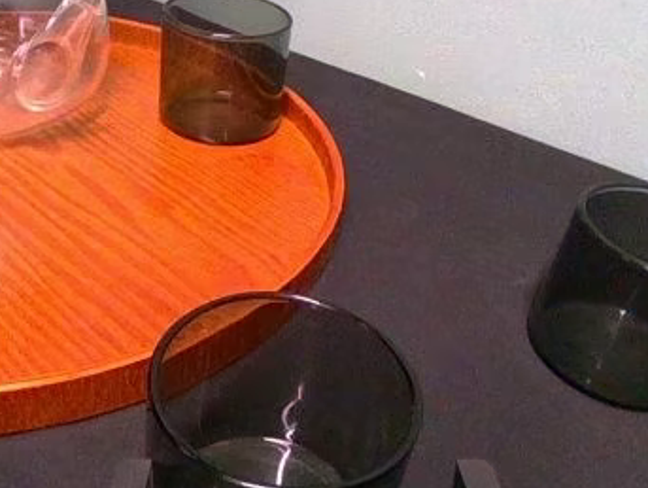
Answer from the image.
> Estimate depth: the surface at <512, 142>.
46.5 centimetres
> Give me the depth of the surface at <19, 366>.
24.0 centimetres
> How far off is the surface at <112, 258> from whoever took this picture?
29.7 centimetres
